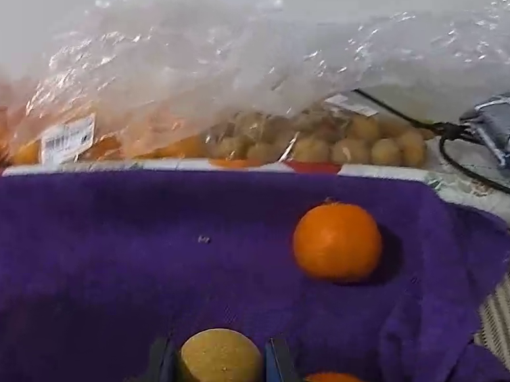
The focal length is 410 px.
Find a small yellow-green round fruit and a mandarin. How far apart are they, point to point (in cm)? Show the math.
Small yellow-green round fruit: pixel (219, 370), depth ≈ 10.8 cm
Mandarin: pixel (336, 239), depth ≈ 17.2 cm
Difference in the image plane ≈ 6.3 cm
Depth difference = 17.2 − 10.8 = 6.4 cm
Total distance = √(difference in the image plane² + depth difference²) = √(6.3² + 6.4²) = 9.0 cm
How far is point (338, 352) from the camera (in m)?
0.161
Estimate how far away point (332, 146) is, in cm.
26.4
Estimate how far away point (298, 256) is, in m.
0.188
